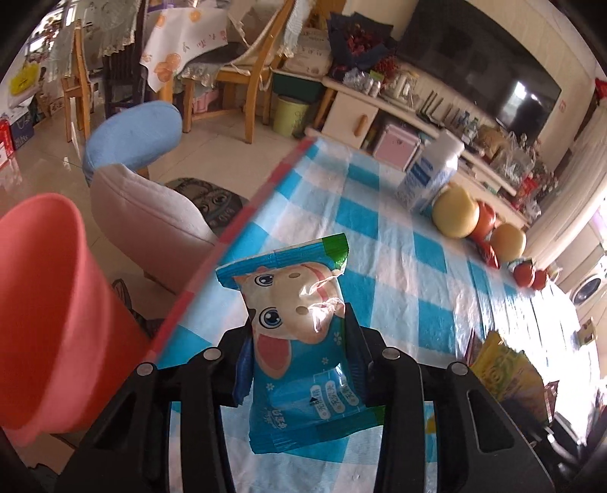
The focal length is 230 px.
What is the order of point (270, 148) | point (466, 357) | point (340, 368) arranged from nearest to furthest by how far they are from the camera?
point (340, 368) → point (466, 357) → point (270, 148)

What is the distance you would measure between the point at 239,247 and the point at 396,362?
0.522 ft

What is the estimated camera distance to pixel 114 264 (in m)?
0.341

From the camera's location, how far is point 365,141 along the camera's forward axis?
1254 mm

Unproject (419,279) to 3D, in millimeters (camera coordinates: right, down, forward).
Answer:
(131, 33, 245)

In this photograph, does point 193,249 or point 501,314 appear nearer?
point 193,249

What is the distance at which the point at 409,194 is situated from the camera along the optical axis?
1.056 feet

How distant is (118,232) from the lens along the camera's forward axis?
0.722ft

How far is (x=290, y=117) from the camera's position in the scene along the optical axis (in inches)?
49.73

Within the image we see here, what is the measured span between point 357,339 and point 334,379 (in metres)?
0.021

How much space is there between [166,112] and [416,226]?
54.0cm

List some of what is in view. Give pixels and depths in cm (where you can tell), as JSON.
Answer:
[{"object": "television", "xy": [489, 76]}, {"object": "blue padded stool", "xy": [133, 142], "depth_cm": 32.5}, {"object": "pink plastic bucket", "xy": [46, 315]}, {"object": "checked tabletop", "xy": [398, 273], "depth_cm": 24.0}]

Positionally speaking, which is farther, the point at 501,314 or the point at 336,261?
the point at 501,314

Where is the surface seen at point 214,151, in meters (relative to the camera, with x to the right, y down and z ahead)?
(-0.478, -0.525, 1.095)

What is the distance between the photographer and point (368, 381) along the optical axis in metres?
0.070

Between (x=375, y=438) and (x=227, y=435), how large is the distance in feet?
0.347

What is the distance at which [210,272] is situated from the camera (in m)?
0.174

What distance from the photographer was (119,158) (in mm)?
303
